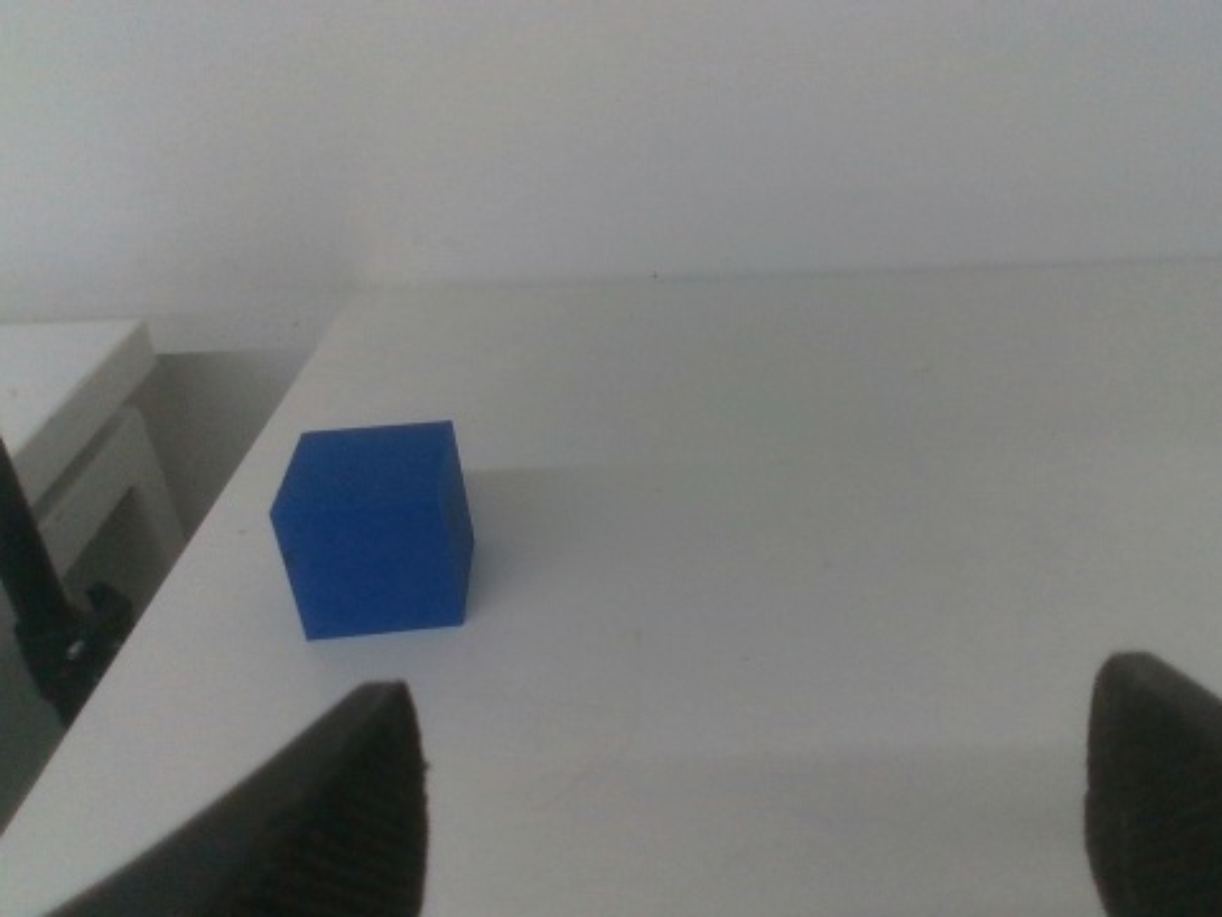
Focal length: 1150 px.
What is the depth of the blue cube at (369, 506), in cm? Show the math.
Real span ~ 6.9 cm
Opposite edges: (362, 429), (382, 631)
Apparent span = sqrt((382 - 362)**2 + (631 - 429)**2) = 203 px
Depth = focal length * real span / apparent span = 1150 * 6.9 / 203 = 39.1 cm
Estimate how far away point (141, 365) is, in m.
0.61
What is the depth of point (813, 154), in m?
0.60
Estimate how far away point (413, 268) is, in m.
0.63
